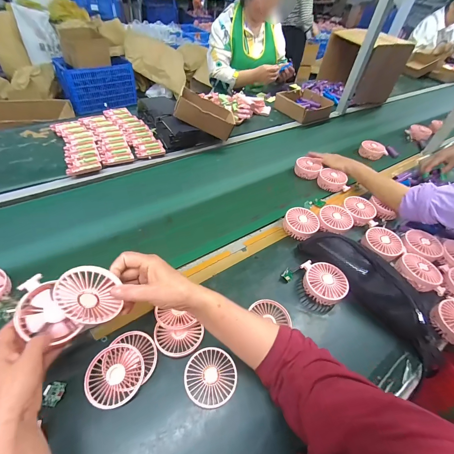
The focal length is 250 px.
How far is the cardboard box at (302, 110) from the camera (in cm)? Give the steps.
Endpoints: (276, 92), (328, 118)
Real size ≈ 28.3 cm
Size in the image = √((328 - 276)² + (118 - 92)²) = 58 px
Depth = focal length × real size / size in the image = 250 × 28.3 / 58 = 122.0 cm
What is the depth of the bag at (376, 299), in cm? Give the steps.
Endpoints: (312, 235), (441, 362)
Real size ≈ 38.7 cm
Size in the image = √((441 - 312)² + (362 - 235)²) = 181 px
Depth = focal length × real size / size in the image = 250 × 38.7 / 181 = 53.5 cm
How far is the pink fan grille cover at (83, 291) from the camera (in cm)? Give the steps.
Endpoints: (53, 300), (122, 300)
Real size ≈ 9.3 cm
Size in the image = 122 - 53 = 69 px
Depth = focal length × real size / size in the image = 250 × 9.3 / 69 = 33.7 cm
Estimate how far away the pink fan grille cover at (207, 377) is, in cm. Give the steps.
Endpoints: (210, 346), (210, 409)
Real size ≈ 10.6 cm
Size in the image = 409 - 346 = 63 px
Depth = focal length × real size / size in the image = 250 × 10.6 / 63 = 42.1 cm
